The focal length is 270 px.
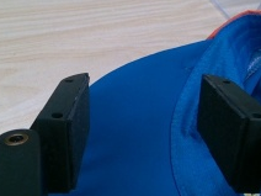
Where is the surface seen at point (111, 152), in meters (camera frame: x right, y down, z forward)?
(-0.010, 0.029, 0.145)

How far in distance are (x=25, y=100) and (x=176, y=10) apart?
16.0cm

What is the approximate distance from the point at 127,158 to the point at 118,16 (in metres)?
0.138

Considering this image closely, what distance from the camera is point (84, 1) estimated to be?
0.789 ft

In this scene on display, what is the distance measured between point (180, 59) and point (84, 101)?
0.071m

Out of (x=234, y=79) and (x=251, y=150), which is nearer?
(x=251, y=150)

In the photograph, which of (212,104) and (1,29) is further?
(1,29)

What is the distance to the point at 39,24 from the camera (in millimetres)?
215

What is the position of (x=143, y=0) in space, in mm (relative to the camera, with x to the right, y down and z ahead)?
(12, -93, 254)

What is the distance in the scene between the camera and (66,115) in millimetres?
79

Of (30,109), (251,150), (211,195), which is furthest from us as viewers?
(30,109)

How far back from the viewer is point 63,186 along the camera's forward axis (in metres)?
0.081

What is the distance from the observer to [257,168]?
0.269 feet

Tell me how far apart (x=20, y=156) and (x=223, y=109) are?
64 millimetres

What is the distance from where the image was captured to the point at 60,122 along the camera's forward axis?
0.252ft

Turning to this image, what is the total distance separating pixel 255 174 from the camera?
0.083m

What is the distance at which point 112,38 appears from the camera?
21.7 cm

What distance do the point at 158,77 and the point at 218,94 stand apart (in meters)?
0.058

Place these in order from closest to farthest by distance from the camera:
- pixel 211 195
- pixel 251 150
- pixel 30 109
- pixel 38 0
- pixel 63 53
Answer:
pixel 251 150 < pixel 211 195 < pixel 30 109 < pixel 63 53 < pixel 38 0

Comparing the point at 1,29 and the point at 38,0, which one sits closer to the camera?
the point at 1,29

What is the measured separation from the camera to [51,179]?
0.080m

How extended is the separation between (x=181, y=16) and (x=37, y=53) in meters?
0.133

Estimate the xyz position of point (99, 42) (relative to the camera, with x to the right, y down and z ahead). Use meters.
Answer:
(-0.025, -0.044, 0.212)
